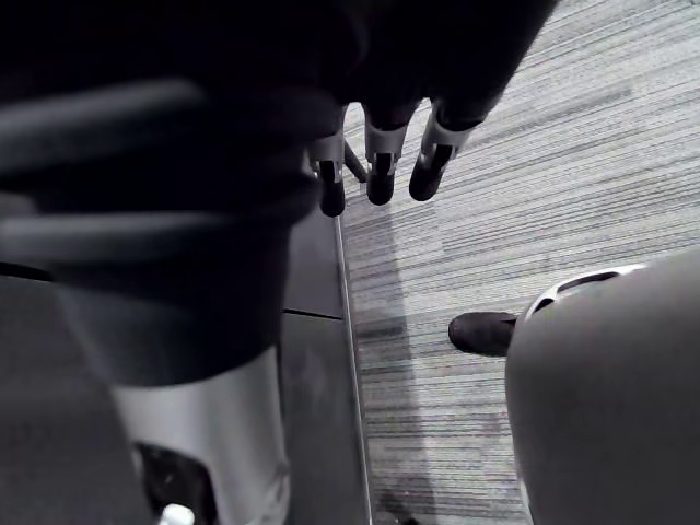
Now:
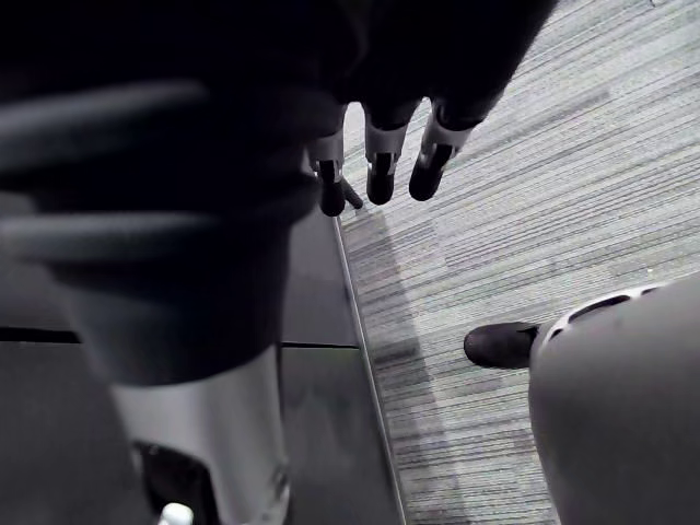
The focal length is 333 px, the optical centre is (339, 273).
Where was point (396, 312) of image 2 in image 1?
[387, 290]
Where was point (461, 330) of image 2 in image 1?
[448, 314]
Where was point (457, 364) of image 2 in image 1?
[440, 346]
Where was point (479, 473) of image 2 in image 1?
[447, 448]
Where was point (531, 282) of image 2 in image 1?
[523, 275]
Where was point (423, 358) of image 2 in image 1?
[408, 337]
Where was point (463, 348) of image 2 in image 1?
[447, 331]
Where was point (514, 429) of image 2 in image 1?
[485, 412]
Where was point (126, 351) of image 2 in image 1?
on the gripper
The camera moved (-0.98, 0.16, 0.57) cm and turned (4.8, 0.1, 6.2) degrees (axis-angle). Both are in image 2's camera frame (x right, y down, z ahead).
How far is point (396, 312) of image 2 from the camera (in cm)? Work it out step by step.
Same point in image 1: (387, 290)
Lens distortion: small
Without the rotation = (387, 290) rotated by (-4.8, -0.1, -6.2) degrees = (390, 313)
Disparity in x = 390 - 396 = -6 px, too small to triangulate
Estimated depth ~ 67.0 cm
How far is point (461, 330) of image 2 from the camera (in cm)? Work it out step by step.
Same point in image 1: (448, 314)
Lens distortion: small
Without the rotation = (448, 314) rotated by (-4.8, -0.1, -6.2) degrees = (454, 330)
Disparity in x = 454 - 461 = -7 px, too small to triangulate
Estimated depth ~ 60.3 cm
